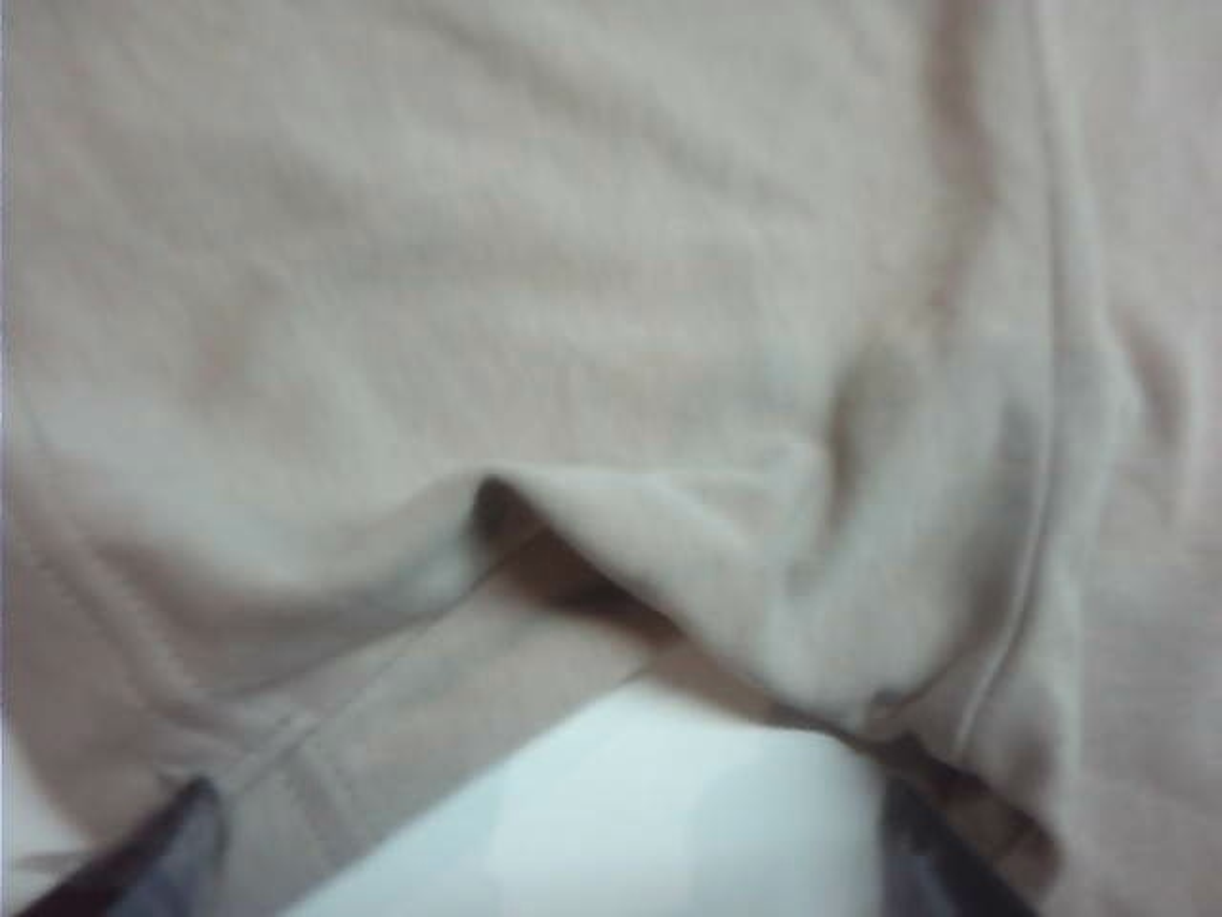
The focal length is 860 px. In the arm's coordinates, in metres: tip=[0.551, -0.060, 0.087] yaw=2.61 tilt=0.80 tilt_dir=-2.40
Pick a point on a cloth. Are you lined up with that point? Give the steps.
Cloth: at (464, 342)
Going straight down, the gripper lands at: (493, 775)
Offset right in the picture: about -0.009 m
Offset up in the picture: about 0.064 m
Picture right, in the arm's axes = (cos(yaw), sin(yaw)) = (cos(2.61), sin(2.61)) = (-0.862, 0.507)
Picture up, in the arm's axes = (-sin(yaw), cos(yaw)) = (-0.507, -0.862)
Move = offset right * picture right + offset up * picture up = -0.009 * (-0.862, 0.507) + 0.064 * (-0.507, -0.862) = (-0.025, -0.060) m
New position = tip + move = (0.551, -0.060) + (-0.025, -0.060) = (0.526, -0.120) m
Length of the move = sqrt((-0.025)^2 + (-0.060)^2) = 0.065 m
Lined up (within 0.02 m)? 0.065 >= 0.02, so no
